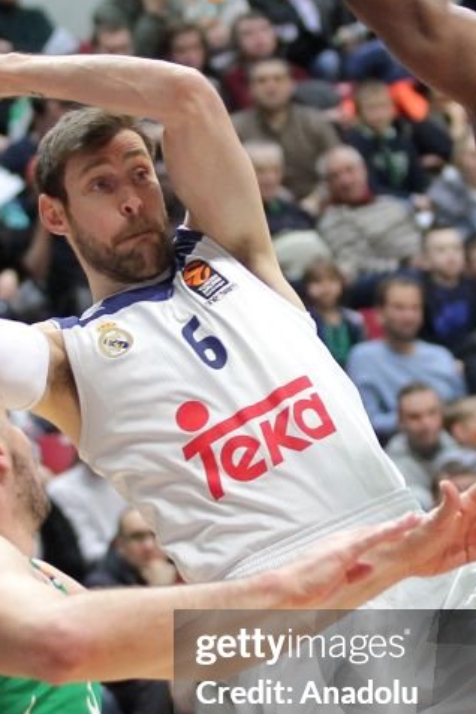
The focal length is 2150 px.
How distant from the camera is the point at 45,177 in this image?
17.5 feet

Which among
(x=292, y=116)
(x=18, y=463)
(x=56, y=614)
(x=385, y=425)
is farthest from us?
(x=292, y=116)

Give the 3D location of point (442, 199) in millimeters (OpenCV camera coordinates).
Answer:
(1228, -944, 12921)

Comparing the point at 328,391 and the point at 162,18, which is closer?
the point at 328,391

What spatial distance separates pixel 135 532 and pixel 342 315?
7.94 ft

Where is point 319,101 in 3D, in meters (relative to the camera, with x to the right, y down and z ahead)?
(0.51, -1.61, 13.55)

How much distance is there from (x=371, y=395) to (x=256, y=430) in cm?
632

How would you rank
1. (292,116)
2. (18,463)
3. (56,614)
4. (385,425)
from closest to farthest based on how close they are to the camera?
(56,614), (18,463), (385,425), (292,116)

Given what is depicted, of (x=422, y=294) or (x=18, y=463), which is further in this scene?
(x=422, y=294)

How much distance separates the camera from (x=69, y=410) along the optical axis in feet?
16.8

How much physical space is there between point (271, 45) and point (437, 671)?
359 inches

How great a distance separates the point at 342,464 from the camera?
491 centimetres

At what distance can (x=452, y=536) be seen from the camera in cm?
391

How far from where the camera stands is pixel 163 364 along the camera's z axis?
16.4ft

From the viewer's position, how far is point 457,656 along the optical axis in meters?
4.80

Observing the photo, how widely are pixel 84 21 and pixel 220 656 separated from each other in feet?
38.6

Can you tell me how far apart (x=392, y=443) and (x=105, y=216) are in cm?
558

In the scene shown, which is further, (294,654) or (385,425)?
(385,425)

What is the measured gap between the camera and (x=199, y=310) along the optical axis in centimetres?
508

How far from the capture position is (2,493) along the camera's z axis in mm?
4176

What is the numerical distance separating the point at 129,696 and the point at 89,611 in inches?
231

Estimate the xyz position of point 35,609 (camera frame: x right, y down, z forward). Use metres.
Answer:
(-0.34, 0.42, 3.61)

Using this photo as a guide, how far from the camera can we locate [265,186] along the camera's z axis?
1229 centimetres
